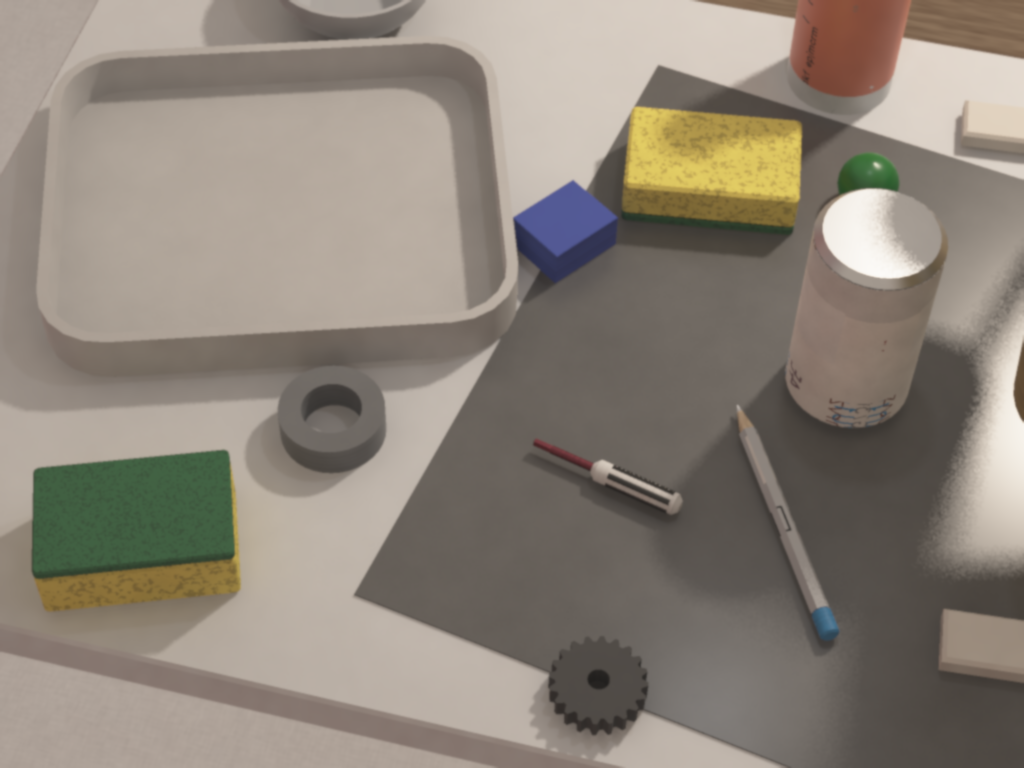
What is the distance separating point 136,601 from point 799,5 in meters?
0.52

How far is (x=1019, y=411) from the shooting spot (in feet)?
3.05

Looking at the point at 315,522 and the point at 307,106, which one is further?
the point at 307,106

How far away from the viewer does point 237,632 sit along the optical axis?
3.218ft

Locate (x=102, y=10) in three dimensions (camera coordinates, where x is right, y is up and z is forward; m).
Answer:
(-0.256, 0.233, 1.249)

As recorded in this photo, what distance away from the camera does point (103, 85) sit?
3.909 ft

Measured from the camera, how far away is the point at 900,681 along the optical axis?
0.97 metres

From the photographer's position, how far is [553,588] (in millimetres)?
997

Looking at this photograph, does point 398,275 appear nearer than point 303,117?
Yes

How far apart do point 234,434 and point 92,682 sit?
2.898ft

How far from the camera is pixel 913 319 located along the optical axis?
0.99 metres

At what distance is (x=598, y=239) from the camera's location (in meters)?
1.12

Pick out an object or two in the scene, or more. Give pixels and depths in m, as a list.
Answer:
- screwdriver (621, 480): 1.023 m
- can (864, 306): 0.976 m

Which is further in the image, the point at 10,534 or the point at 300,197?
the point at 300,197

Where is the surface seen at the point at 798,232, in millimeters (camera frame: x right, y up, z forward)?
(164, 87, 1143)

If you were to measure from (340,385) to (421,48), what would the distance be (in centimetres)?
24.9

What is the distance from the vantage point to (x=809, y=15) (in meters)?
1.16

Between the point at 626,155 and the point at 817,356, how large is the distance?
0.22m
